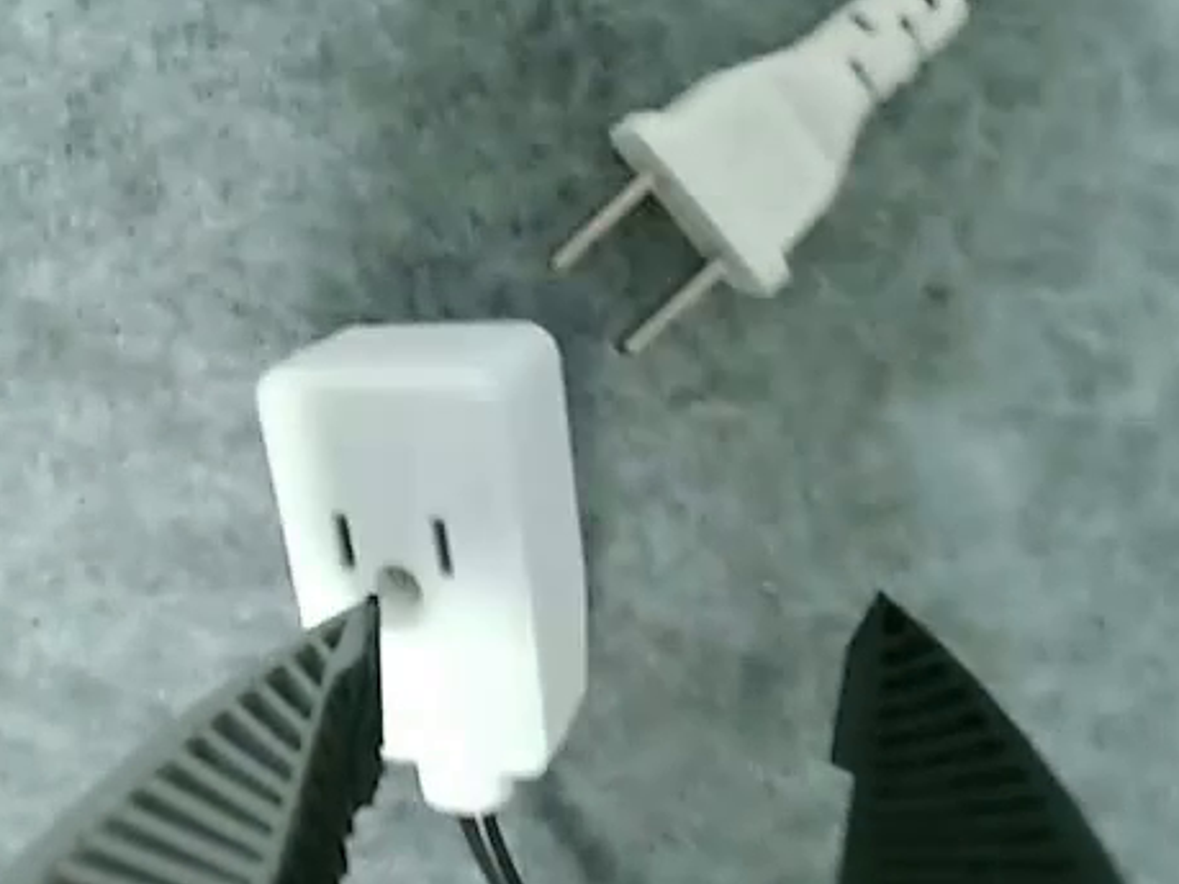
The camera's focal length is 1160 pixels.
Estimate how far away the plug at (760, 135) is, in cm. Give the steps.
Actual size ≈ 2.0 cm
Endpoints: (723, 69), (813, 228)
Size in the image = sqrt((813 - 723)^2 + (228 - 69)^2) = 183 px
Distance from the camera = focal length * actual size / size in the image = 1160 * 2.0 / 183 = 12.7 cm
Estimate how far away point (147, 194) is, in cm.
13.5
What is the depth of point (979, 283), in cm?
14.1
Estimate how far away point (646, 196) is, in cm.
13.7
